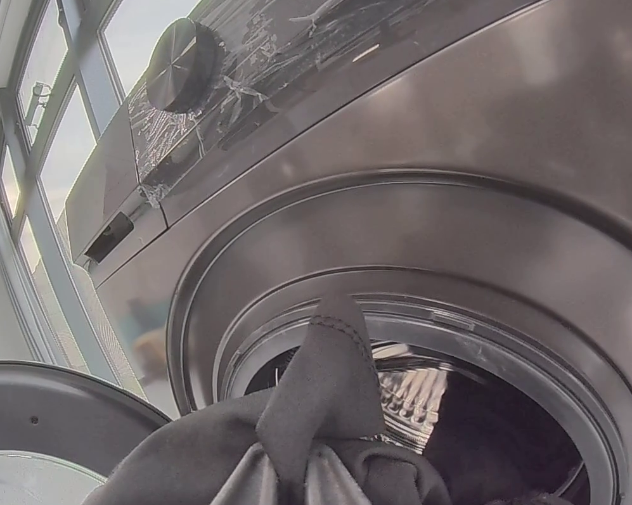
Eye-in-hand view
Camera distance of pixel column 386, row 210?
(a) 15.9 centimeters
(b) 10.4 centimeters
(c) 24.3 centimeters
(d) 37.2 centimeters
a
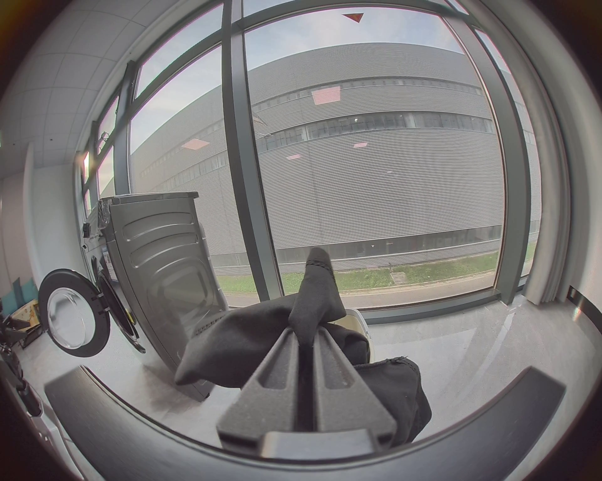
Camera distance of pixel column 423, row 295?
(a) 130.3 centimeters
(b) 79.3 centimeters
b
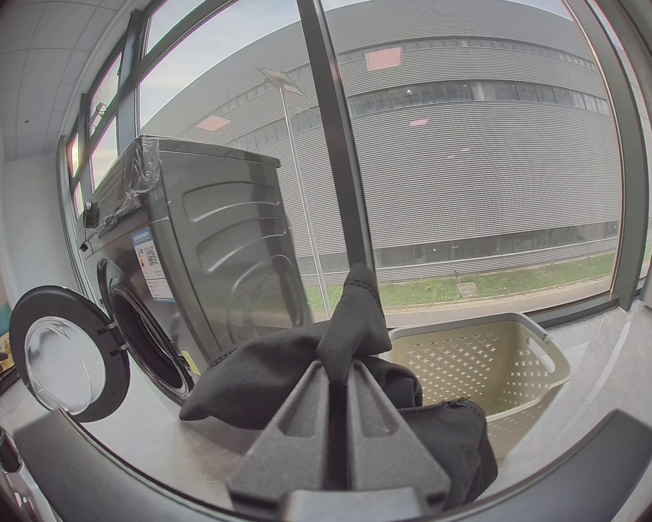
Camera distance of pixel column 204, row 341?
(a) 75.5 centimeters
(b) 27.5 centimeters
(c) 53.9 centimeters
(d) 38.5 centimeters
b
